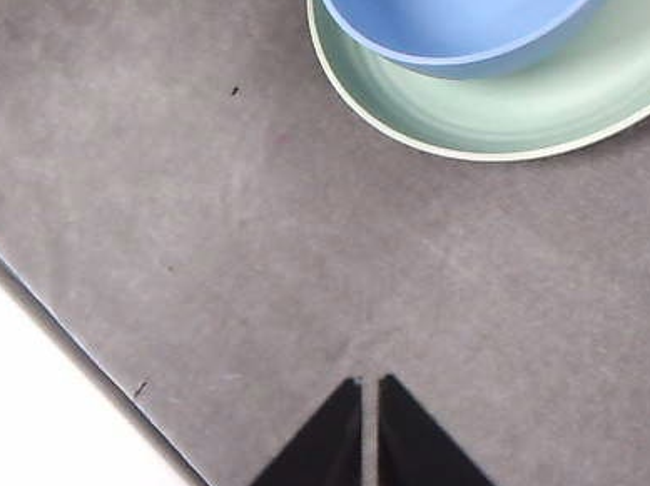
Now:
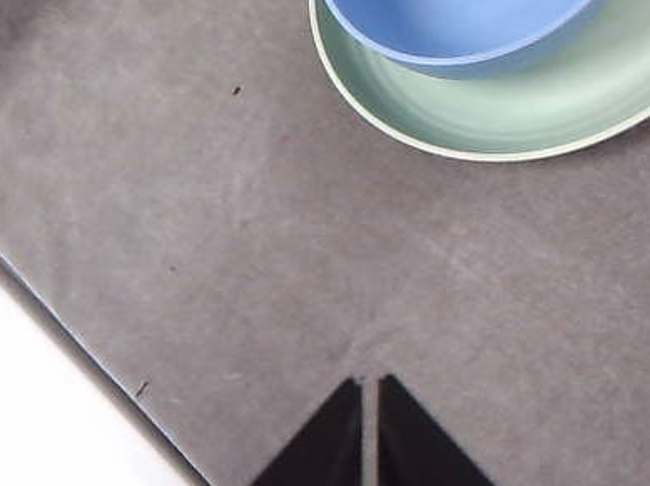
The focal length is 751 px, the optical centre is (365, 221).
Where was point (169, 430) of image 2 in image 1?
[168, 430]
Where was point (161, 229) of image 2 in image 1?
[159, 229]
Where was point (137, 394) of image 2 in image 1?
[136, 395]
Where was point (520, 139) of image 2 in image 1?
[518, 139]
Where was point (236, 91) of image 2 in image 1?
[234, 91]
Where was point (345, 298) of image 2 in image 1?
[343, 297]
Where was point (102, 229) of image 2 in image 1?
[101, 229]
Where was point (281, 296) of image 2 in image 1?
[280, 296]
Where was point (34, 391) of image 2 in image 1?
[33, 391]
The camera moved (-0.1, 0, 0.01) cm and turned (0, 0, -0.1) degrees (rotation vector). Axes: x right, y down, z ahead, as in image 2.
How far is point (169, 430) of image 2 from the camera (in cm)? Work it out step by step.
In image 1: (168, 430)
Lens distortion: small
Corrected for the turn = (168, 430) rotated by (0, 0, 0.1) degrees = (168, 430)
Parallax in x = 168 - 169 = -1 px, too small to triangulate
Estimated depth: about 35.2 cm
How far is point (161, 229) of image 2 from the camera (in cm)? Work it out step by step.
In image 1: (159, 229)
Lens distortion: small
Corrected for the turn = (159, 229) rotated by (0, 0, 0.1) degrees = (159, 229)
Parallax in x = 159 - 161 = -2 px, too small to triangulate
Estimated depth: about 38.6 cm
